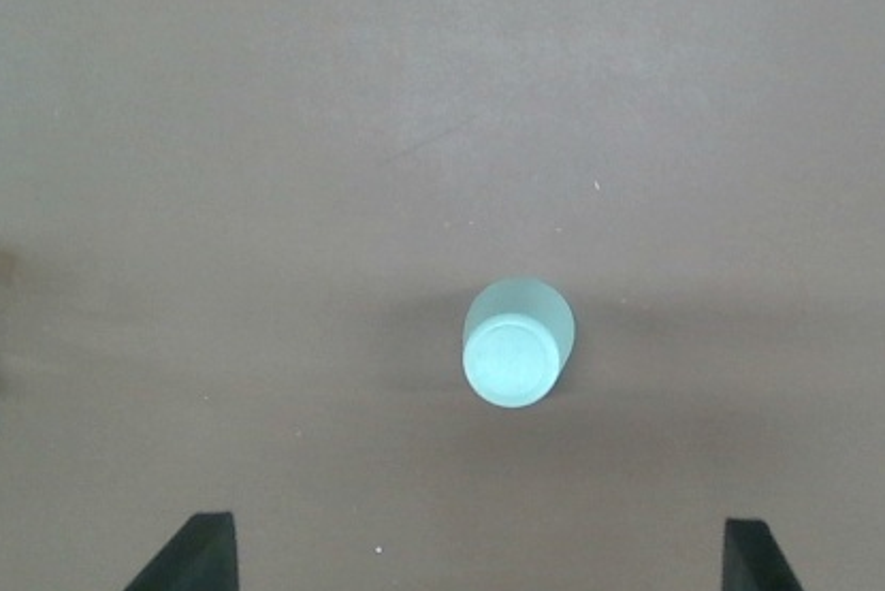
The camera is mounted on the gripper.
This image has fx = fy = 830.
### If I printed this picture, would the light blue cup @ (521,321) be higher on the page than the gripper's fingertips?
Yes.

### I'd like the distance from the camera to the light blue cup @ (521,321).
19.0 in.

